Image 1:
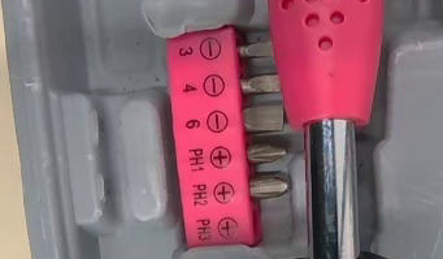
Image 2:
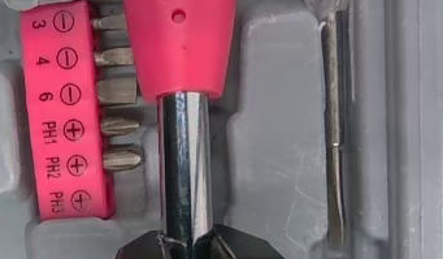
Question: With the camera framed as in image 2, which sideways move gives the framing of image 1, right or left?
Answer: Left.

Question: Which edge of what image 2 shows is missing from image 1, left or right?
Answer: Right.

